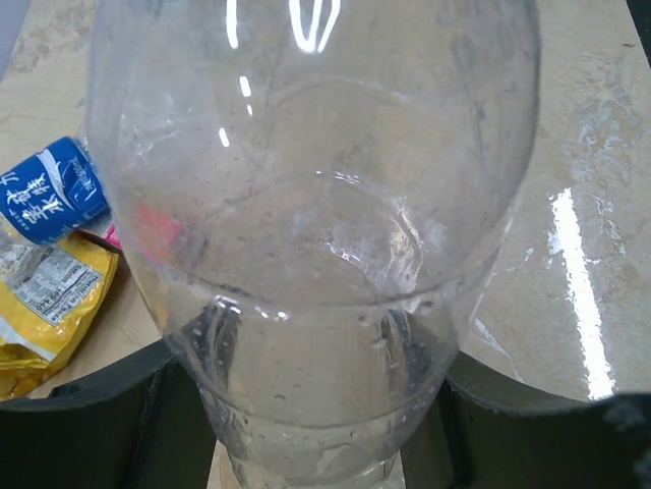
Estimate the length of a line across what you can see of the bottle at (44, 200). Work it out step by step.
True size ~ 6.3 cm
Opposite edges: (21, 162), (65, 235)
Apparent size = sqrt((65 - 21)**2 + (235 - 162)**2) = 85 px
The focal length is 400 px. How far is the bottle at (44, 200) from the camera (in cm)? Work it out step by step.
Distance from the camera = focal length * true size / apparent size = 400 * 6.3 / 85 = 29.6 cm
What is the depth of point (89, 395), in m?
0.065
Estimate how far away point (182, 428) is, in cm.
9.2
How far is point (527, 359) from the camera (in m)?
0.218
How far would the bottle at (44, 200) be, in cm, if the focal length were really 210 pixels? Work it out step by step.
Distance from the camera = focal length * true size / apparent size = 210 * 6.3 / 85 = 15.6 cm
